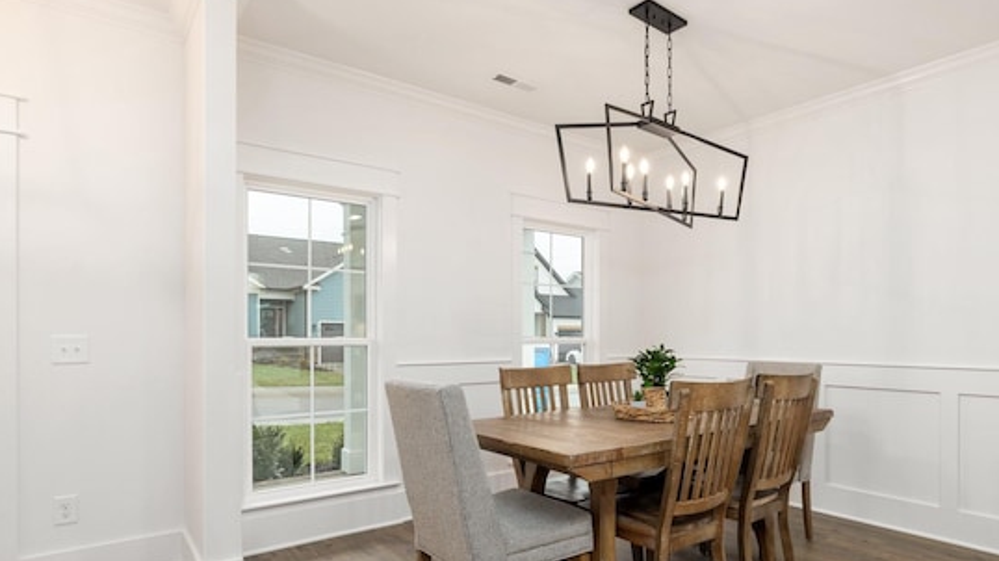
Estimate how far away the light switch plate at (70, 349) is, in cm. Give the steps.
Opposite edges: (52, 349), (89, 349)
Actual size ~ 16.5 cm
Size in pixels = 89 - 52 = 37 px
Focal length ~ 620 px
Distance from the camera = focal length * actual size / size in pixels = 620 * 16.5 / 37 = 276.5 cm
